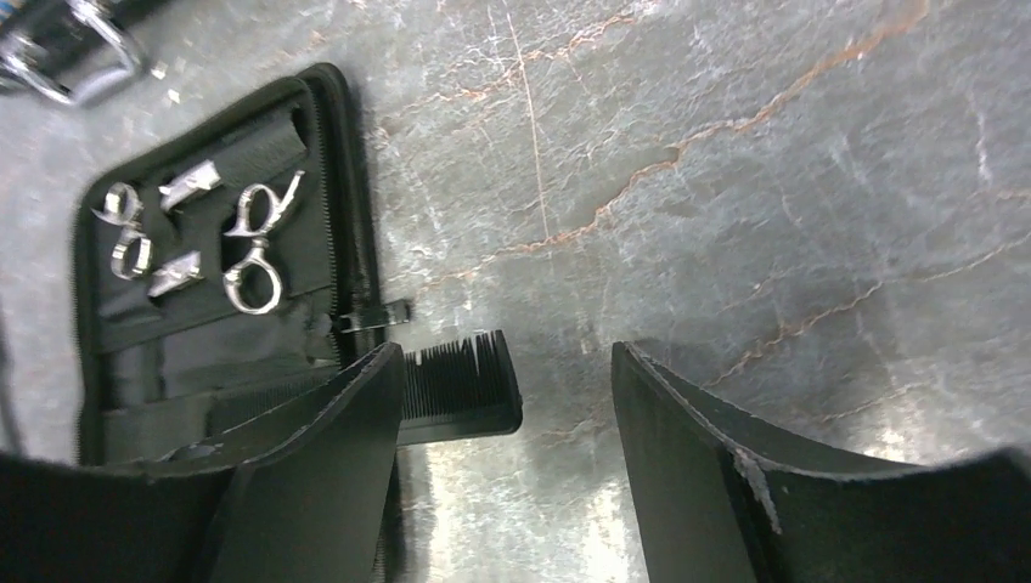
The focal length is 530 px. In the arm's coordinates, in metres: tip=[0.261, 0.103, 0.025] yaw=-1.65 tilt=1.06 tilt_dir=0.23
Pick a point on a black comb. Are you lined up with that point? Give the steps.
Black comb: pixel (462, 383)
Going straight down, the gripper lands at: (539, 352)
Error right in the image ≈ -0.020 m
Error up in the image ≈ -0.010 m
Image right, in the arm's axes = (cos(yaw), sin(yaw)) = (cos(-1.65), sin(-1.65)) = (-0.079, -0.997)
Image up, in the arm's axes = (-sin(yaw), cos(yaw)) = (0.997, -0.079)
Move = error right × image right + error up × image up = -0.020 × (-0.079, -0.997) + (-0.010) × (0.997, -0.079) = (-0.008, 0.021) m
Target = tip + move = (0.261, 0.103) + (-0.008, 0.021) = (0.253, 0.124) m
Length of the move = √((-0.008)² + 0.021²) = 0.022 m
Lined up (within 0.02 m)? 0.022 ≥ 0.02, so no
